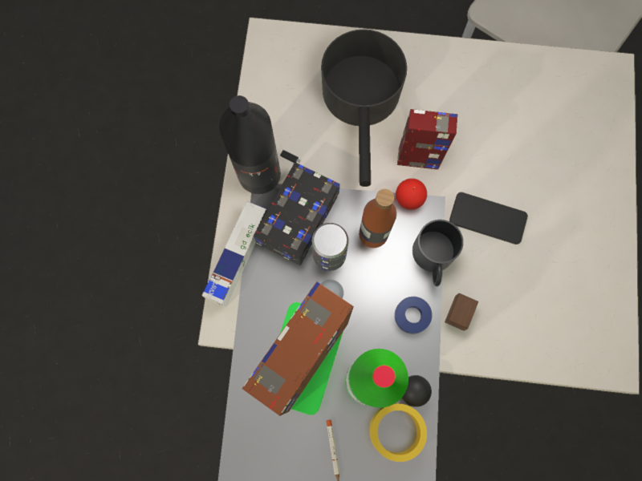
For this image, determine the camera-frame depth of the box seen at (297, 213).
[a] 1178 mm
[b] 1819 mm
[a]
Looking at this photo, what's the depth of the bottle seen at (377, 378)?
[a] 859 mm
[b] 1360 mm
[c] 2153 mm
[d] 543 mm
[a]
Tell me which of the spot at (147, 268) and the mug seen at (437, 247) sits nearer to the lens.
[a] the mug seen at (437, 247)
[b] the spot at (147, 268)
[a]
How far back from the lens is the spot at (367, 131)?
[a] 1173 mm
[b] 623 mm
[a]
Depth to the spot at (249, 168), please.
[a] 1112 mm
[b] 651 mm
[a]
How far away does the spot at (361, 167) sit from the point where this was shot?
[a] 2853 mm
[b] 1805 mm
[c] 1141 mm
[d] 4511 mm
[c]
